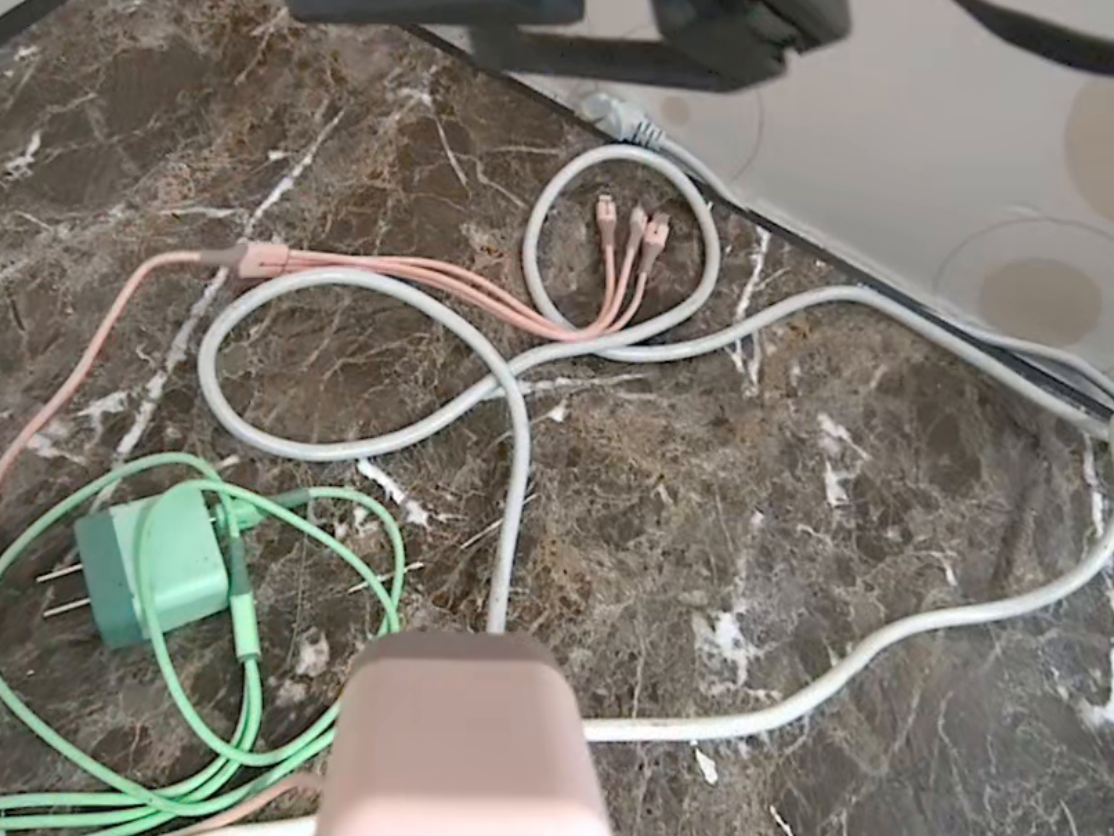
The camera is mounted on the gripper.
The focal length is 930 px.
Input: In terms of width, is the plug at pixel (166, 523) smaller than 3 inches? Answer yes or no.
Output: yes
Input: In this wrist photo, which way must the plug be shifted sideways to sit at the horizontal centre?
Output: right
